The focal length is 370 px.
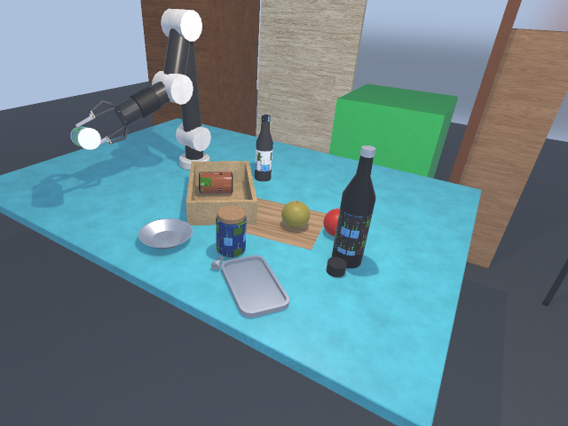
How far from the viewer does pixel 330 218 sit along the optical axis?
102.6 cm

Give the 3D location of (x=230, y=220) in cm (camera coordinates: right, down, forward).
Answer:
(-12.9, 1.8, 88.1)

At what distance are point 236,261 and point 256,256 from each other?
0.054 metres

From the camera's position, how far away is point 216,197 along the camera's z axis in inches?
47.43

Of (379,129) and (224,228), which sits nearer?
(224,228)

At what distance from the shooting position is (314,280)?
2.915 ft

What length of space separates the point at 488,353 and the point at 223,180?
1381mm

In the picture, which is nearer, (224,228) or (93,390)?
(224,228)

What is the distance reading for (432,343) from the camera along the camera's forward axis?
75.6cm

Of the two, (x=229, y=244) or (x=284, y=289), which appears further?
(x=229, y=244)

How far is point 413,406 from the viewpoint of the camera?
24.99 inches

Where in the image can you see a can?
(216, 182)

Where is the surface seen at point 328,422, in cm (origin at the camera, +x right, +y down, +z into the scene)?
(15.6, 74.1, 133.8)

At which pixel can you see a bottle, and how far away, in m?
(356, 212), 0.863 m

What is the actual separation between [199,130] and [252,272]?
0.657 metres

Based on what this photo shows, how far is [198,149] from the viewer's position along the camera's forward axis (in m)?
1.351

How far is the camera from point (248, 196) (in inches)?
47.55

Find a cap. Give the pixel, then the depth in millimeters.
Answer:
(336, 267), 896 millimeters

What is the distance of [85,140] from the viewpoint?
96.0cm

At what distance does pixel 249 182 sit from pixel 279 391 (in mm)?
823
